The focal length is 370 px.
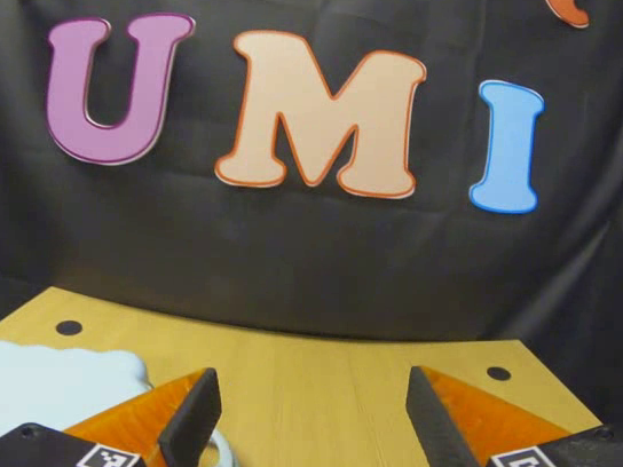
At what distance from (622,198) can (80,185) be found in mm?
1161

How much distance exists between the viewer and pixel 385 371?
0.614 metres

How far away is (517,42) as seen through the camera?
0.555 metres

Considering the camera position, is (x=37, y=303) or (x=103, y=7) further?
(x=37, y=303)

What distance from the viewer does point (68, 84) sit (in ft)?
1.649

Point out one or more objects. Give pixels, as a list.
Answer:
- small pale blue suitcase [46,382]

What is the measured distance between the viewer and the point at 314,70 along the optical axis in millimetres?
547

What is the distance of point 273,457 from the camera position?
0.388 metres

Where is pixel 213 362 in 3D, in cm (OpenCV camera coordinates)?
(-16.8, 25.2, 58.0)

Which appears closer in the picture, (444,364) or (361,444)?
(361,444)

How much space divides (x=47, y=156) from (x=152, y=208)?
0.839 feet

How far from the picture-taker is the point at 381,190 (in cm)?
61.4

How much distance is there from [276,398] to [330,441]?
0.119m

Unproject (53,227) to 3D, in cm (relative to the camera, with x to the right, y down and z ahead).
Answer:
(-51.4, -0.8, 59.8)

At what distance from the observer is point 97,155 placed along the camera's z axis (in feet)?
1.806

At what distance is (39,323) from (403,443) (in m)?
0.683

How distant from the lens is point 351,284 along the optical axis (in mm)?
663
